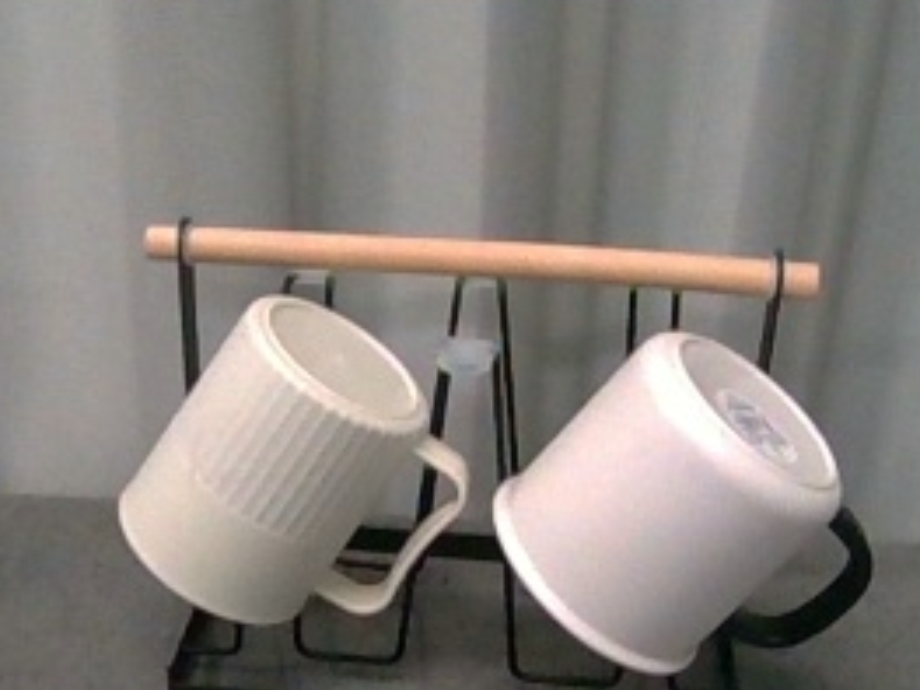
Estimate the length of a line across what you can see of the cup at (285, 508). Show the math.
Actual span ~ 11.4 cm
Edges: (215, 612), (391, 355)
Span in the image = sqrt((391 - 215)**2 + (612 - 355)**2) = 311 px
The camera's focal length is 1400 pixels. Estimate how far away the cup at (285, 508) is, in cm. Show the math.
Distance from the camera = focal length * actual span / span in the image = 1400 * 11.4 / 311 = 51.3 cm
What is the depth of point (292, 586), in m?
0.514
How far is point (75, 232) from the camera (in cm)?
63.7
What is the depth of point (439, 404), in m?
0.519
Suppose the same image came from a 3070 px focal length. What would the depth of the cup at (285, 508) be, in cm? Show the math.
Distance from the camera = focal length * actual span / span in the image = 3070 * 11.4 / 311 = 112.5 cm
